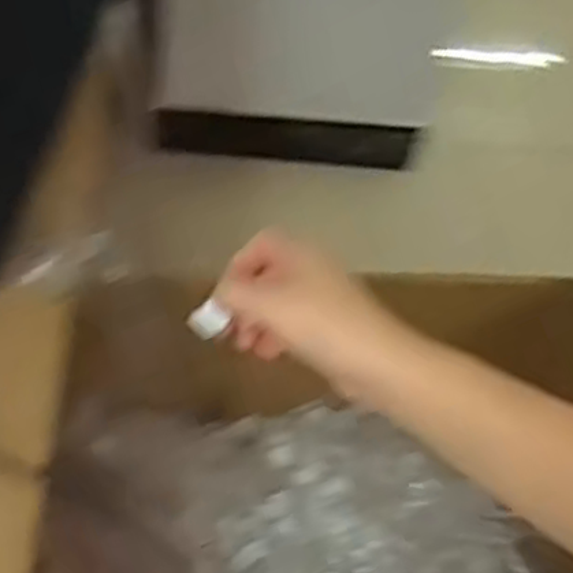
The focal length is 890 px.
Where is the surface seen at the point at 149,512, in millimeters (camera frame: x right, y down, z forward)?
(-159, 264, 1017)

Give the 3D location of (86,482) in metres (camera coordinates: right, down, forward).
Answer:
(-0.232, 0.227, 1.008)

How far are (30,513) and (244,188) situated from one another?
143.8 cm

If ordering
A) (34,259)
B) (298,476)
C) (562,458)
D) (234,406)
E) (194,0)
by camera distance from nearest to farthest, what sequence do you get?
(562,458)
(34,259)
(298,476)
(234,406)
(194,0)

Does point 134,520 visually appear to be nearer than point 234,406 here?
Yes

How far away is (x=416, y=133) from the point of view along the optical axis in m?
1.677

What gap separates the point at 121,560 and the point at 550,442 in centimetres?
69.0

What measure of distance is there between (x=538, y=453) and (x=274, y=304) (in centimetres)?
15.3

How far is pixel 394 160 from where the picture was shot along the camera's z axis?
167.9 centimetres

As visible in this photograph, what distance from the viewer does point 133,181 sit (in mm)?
1750

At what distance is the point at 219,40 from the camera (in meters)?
1.604

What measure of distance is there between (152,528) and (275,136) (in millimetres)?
913

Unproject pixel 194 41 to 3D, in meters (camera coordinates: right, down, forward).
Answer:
(-0.162, -0.411, 1.599)

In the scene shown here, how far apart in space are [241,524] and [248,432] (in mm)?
178

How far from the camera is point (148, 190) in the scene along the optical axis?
1.781m

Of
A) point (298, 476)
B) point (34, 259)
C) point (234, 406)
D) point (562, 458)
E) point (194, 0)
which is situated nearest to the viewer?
point (562, 458)

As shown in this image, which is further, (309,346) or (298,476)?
(298,476)

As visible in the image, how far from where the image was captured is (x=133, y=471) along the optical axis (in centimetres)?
101.7

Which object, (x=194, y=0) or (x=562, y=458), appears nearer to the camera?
(x=562, y=458)

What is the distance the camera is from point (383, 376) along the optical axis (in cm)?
47.8

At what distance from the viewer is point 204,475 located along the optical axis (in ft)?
3.745

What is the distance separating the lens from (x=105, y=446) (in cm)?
101.3

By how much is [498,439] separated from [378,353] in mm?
74
